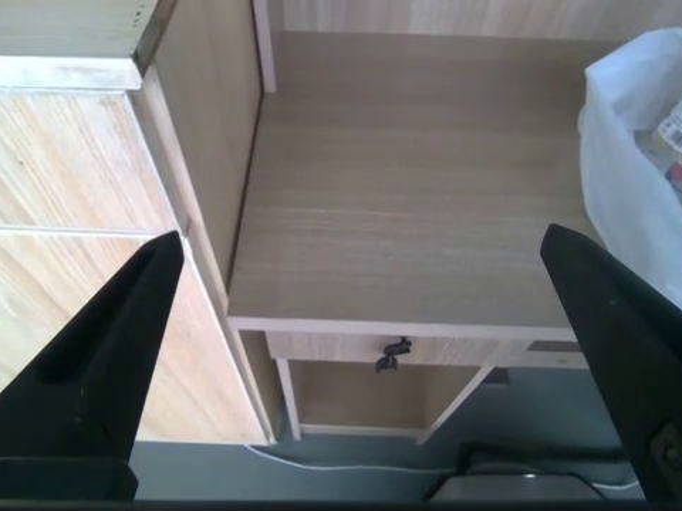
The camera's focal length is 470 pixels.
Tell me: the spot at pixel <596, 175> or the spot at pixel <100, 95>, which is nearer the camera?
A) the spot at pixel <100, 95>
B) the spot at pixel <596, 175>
A

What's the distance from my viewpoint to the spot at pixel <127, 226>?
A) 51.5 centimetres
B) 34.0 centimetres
B

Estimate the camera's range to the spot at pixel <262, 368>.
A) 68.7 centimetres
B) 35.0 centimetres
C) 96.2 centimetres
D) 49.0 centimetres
A

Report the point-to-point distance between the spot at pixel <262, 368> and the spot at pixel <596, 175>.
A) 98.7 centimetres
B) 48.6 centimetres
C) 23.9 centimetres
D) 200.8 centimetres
B

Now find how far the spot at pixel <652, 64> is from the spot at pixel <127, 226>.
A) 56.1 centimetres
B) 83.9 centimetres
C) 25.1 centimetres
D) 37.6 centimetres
A

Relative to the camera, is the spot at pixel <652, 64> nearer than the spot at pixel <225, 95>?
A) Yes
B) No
B

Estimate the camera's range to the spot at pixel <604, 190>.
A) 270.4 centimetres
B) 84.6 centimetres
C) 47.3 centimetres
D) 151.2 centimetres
C

